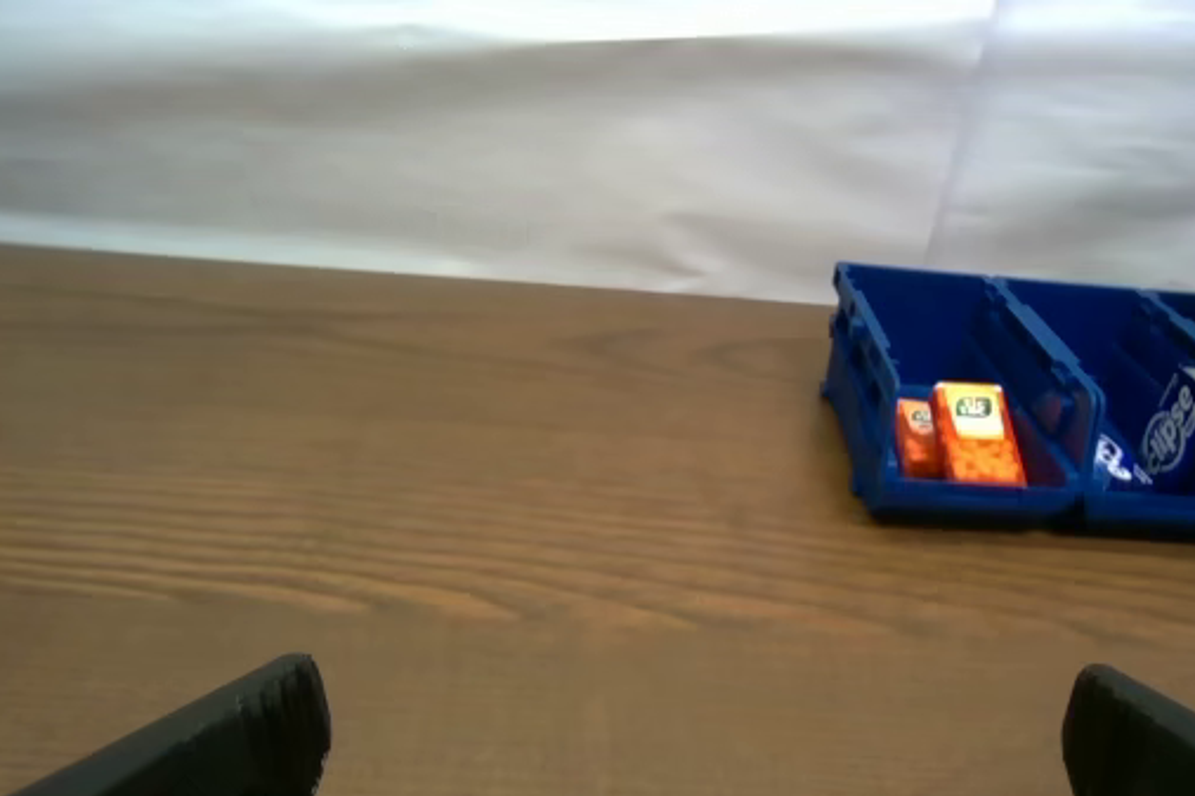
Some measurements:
Tell me which way the orange candy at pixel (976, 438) should move sideways to be centred in the frame. left
Is the orange candy too wide to fit between the fingers when they open to 2.9 inches? no
